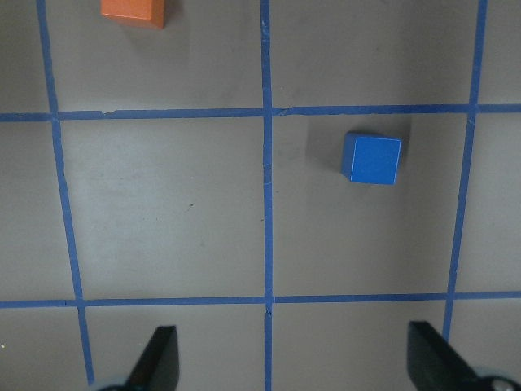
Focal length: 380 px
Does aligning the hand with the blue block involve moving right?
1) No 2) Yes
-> 2) Yes
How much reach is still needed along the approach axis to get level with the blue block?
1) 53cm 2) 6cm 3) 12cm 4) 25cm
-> 4) 25cm
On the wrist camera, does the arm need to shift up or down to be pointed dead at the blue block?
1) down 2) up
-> 2) up
